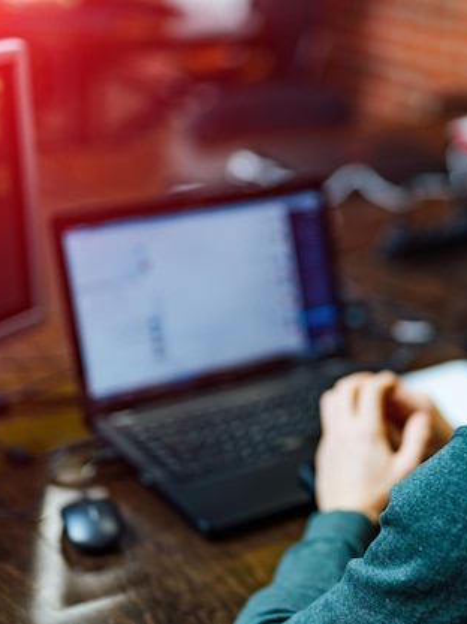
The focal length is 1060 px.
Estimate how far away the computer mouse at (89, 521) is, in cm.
112.8
